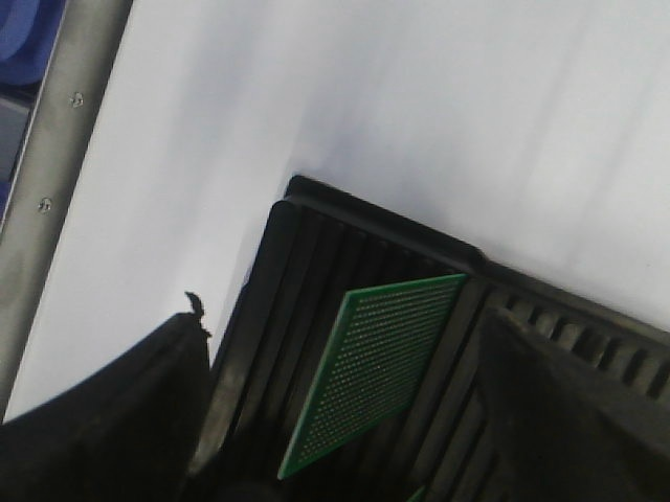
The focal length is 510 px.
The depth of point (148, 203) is 27 centimeters.
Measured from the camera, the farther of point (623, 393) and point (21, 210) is point (21, 210).
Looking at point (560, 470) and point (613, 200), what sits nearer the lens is point (560, 470).
